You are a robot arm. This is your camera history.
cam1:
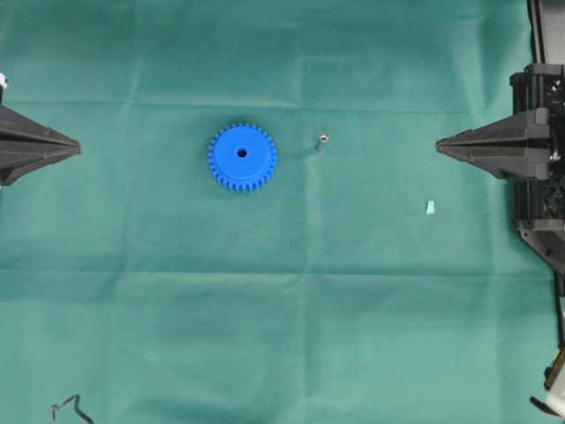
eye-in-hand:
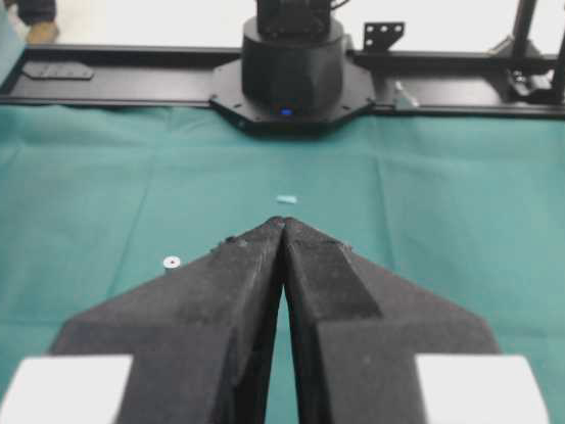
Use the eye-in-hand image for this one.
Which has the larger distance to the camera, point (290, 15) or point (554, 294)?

Point (290, 15).

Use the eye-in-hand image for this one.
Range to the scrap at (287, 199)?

0.616m.

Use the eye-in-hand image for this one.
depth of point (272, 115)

0.718m.

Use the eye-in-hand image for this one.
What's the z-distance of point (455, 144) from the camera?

0.715m.

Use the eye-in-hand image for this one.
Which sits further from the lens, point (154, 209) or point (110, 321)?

Point (154, 209).

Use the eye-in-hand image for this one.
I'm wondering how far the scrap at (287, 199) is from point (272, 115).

0.141m.

